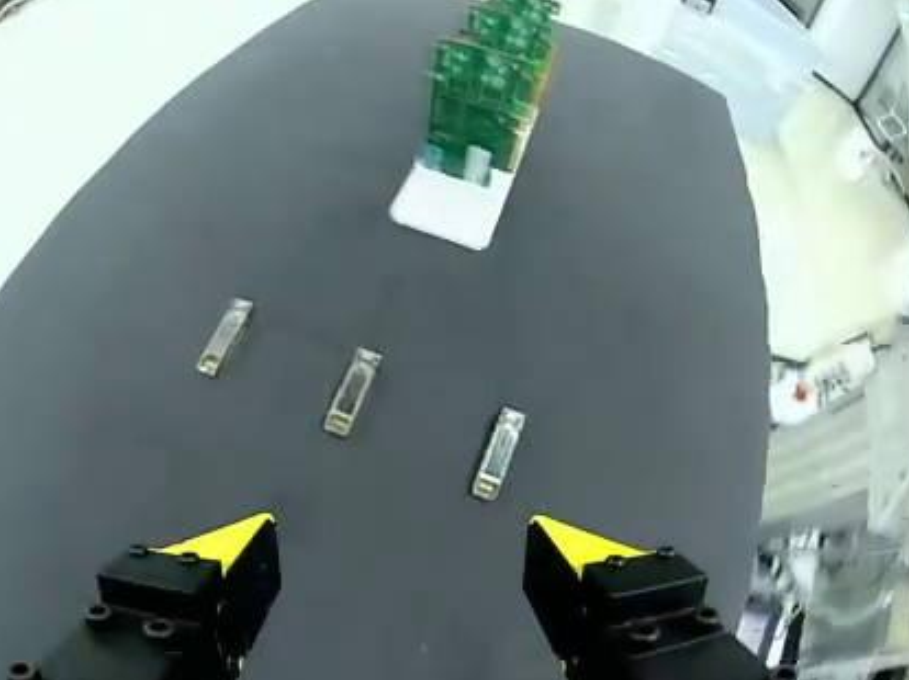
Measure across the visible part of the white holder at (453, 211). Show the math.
True size ≈ 8.3 cm
Edge pixels: (405, 181), (499, 213)
Apparent size = √((499 − 405)² + (213 − 181)²) = 99 px
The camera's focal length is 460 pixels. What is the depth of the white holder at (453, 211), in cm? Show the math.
Depth = focal length × true size ÷ apparent size = 460 × 8.3 ÷ 99 = 38.6 cm
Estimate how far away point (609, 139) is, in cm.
44.6
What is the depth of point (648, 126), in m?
0.47
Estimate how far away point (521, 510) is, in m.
0.27
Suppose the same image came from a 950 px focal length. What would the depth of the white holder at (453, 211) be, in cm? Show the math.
Depth = focal length × true size ÷ apparent size = 950 × 8.3 ÷ 99 = 79.6 cm
